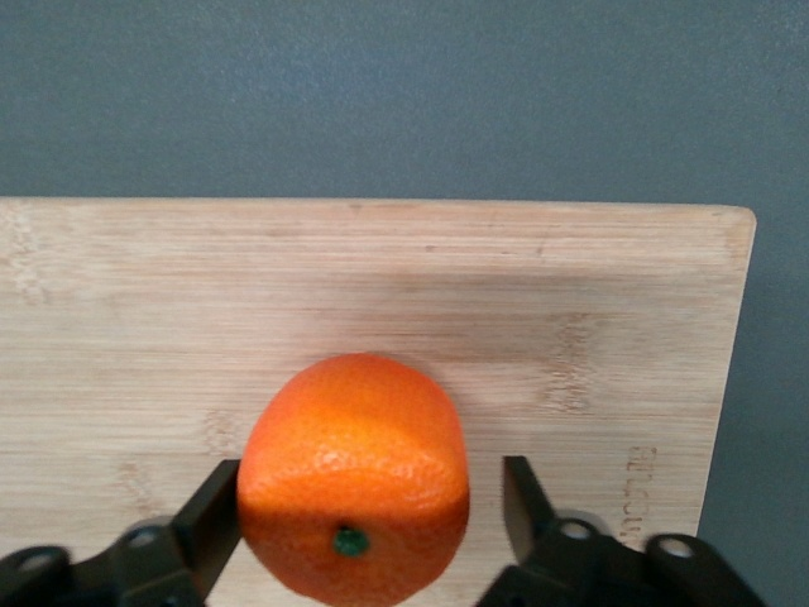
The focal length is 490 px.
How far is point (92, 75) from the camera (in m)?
0.158
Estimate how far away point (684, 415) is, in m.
0.172
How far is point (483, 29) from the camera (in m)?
0.154
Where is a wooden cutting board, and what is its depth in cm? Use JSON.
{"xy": [379, 278], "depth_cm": 16.2}
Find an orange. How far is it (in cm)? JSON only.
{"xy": [354, 474], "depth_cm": 11.8}
